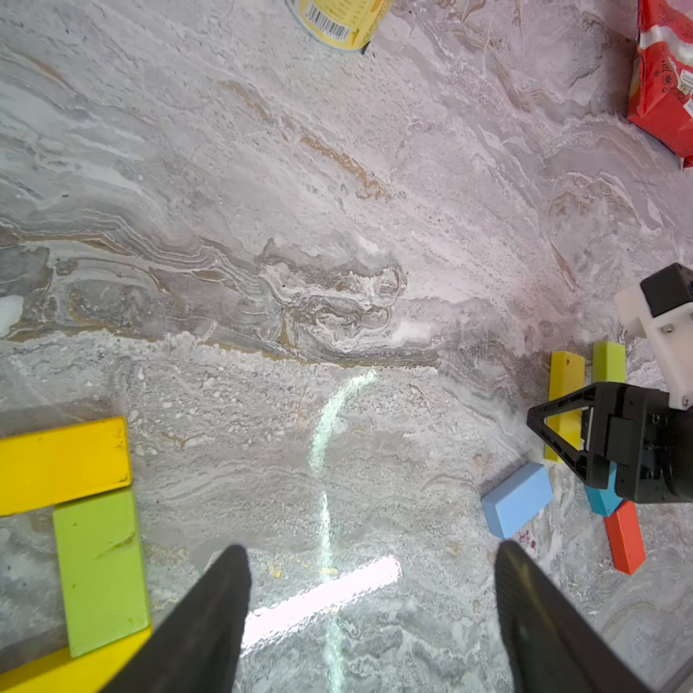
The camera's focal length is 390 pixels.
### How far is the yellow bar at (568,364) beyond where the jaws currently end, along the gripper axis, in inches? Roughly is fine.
9 inches

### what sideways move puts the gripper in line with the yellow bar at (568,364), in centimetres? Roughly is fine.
Right 17 centimetres

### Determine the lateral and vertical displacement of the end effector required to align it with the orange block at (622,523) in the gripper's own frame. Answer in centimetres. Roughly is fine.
Right 23 centimetres, then down 21 centimetres

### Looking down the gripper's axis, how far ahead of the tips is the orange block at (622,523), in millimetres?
186 millimetres

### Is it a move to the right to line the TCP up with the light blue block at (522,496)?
Yep

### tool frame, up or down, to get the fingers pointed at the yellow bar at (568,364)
Down

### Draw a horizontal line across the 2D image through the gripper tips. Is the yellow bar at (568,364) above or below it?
Above

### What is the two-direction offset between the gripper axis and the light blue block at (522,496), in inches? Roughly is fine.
Right 5 inches, then down 6 inches

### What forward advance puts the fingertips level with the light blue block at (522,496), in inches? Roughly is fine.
6 inches

